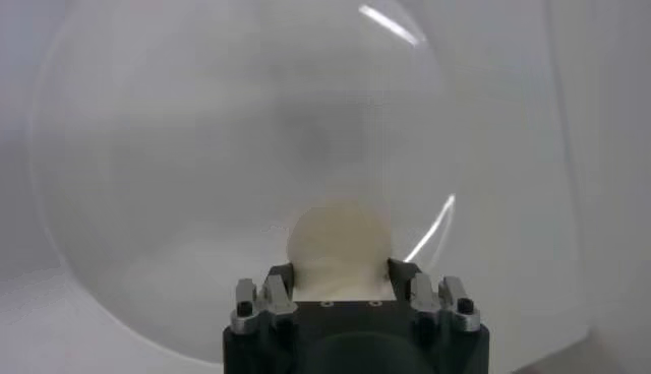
The distance between the camera and the steamed baozi at pixel (339, 243) comes out to 23.6 cm.
Straight-line distance, the white plate at pixel (182, 142) to the steamed baozi at pixel (339, 243): 13.9 cm.
The offset in depth of point (610, 191) relative to point (148, 108) is 15.4 cm.
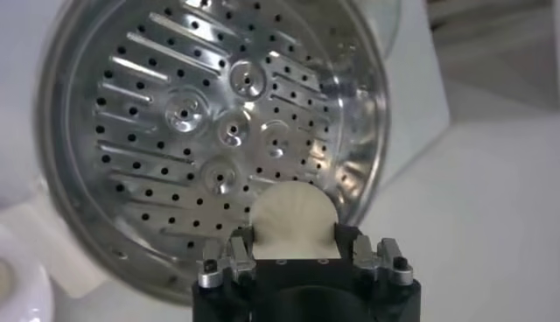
The distance between the camera and point (58, 57) comes out to 18.6 cm.
Straight-line distance, point (303, 255) to the held baozi at pixel (295, 220): 2.7 cm.
The offset in depth of point (164, 138) relative to point (109, 23) is 4.8 cm.
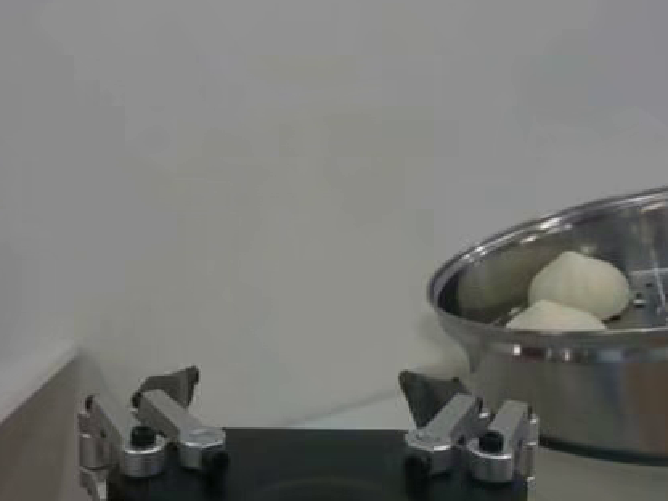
The distance between the camera and point (516, 12) comes out to 65.9 cm.
Straight-line distance, point (665, 336) to the steamer at pixel (633, 338): 1.2 cm.
The offset in depth of point (63, 16) relative to the steamer at pixel (633, 338) is 36.8 cm.
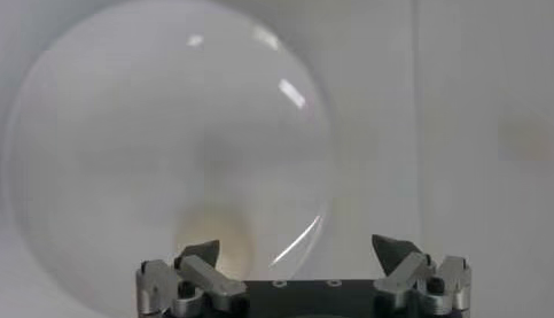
The distance between the camera and point (510, 17) comes out to 42.4 cm.
Straight-line distance, point (162, 188) to the plate at pixel (141, 124): 6.6 cm.
